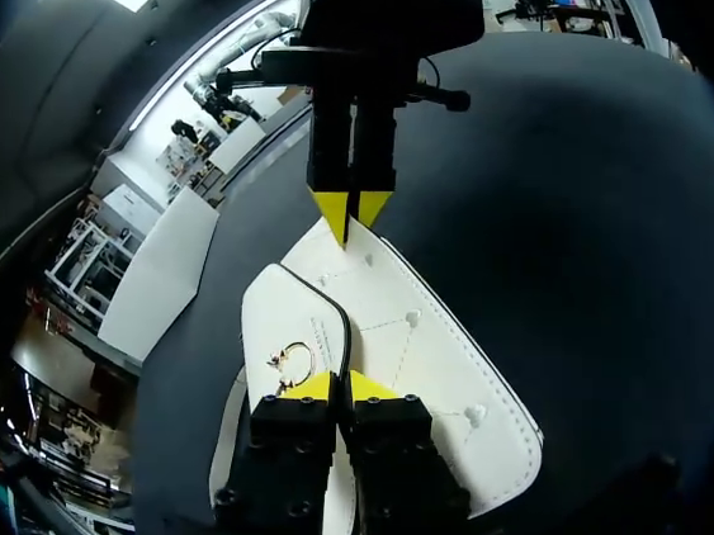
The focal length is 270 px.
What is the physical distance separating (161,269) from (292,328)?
15.87 inches

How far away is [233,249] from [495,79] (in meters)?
0.55

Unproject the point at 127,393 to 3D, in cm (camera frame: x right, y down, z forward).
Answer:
(-336.7, 183.9, 253.2)

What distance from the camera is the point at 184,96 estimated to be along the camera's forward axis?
12.514ft

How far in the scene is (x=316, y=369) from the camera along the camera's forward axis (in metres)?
0.14

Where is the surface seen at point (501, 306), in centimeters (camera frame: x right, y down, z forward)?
(8.7, 2.2, 14.3)

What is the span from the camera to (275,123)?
4.665 feet

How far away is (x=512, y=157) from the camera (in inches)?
8.01

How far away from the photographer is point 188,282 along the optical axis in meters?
0.45

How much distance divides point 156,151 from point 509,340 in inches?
253.64

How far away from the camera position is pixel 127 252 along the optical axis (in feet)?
10.87

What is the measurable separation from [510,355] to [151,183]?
21.259ft

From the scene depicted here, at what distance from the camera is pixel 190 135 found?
13.819 feet

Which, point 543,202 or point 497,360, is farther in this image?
point 543,202

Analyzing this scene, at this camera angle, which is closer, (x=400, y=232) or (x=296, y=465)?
(x=296, y=465)

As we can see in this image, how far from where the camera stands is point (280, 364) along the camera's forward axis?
0.16 m

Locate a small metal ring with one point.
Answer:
[289, 355]

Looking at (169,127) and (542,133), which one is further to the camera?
(169,127)
